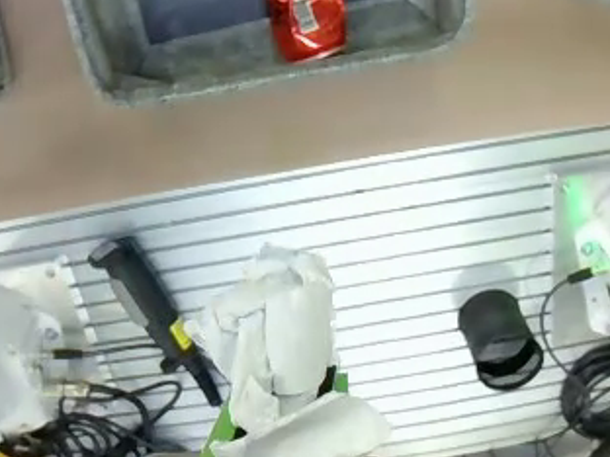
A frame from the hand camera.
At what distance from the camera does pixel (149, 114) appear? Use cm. Roughly 59.1 centimetres.
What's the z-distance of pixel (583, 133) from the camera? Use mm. I'd estimate 765 millimetres.
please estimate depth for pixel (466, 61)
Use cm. I'd estimate 58.1 centimetres.
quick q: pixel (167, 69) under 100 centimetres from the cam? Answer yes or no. yes
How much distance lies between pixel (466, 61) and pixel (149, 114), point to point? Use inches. Somewhere around 10.7 inches.
